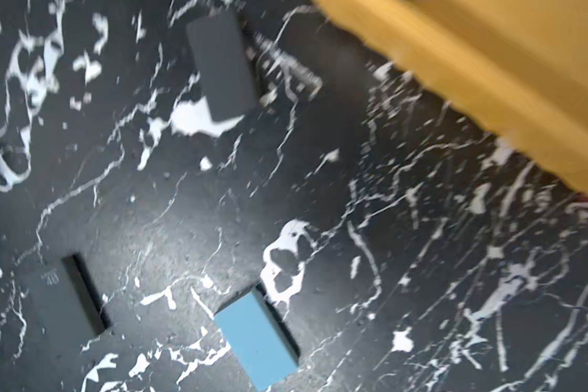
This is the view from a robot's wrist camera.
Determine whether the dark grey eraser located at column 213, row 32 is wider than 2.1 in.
Nope.
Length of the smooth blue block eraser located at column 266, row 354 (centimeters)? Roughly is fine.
It measures roughly 4 cm.
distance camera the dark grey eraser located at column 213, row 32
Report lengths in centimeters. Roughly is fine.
I'd say 16 cm.
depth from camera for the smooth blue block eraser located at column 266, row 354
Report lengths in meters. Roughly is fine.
Maybe 0.18 m.
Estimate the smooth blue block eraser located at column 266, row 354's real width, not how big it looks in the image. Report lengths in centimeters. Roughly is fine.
It's about 3 cm across.
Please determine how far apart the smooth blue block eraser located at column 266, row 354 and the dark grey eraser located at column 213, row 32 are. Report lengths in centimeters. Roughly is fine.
15 cm
